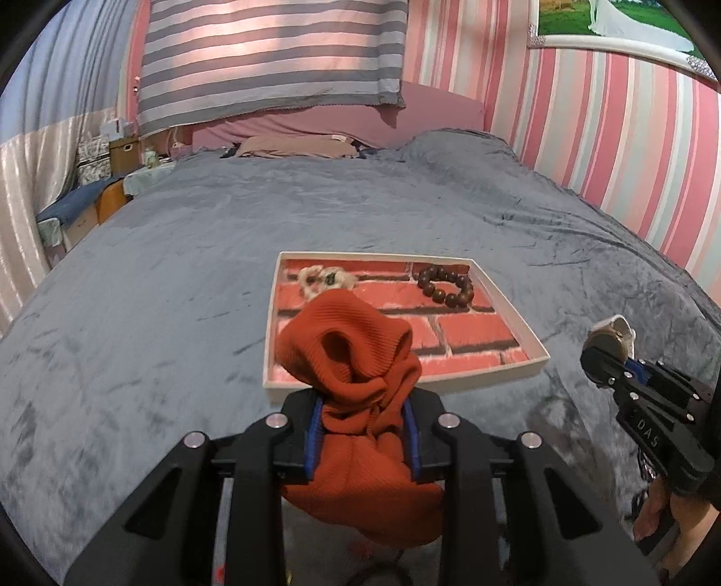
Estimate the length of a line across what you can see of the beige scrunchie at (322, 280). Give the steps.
Physical size ≈ 7.2 cm
Edges: (299, 286), (348, 272)
Apparent size = √((348 − 299)² + (286 − 272)²) = 51 px
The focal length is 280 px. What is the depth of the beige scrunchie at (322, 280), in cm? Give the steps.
Distance from the camera = focal length × physical size ÷ apparent size = 280 × 7.2 ÷ 51 = 39.5 cm
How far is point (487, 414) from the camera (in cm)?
25.4
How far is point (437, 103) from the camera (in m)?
1.520
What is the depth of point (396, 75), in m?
1.251
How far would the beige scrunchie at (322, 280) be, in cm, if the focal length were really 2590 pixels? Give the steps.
Distance from the camera = focal length × physical size ÷ apparent size = 2590 × 7.2 ÷ 51 = 365.6 cm
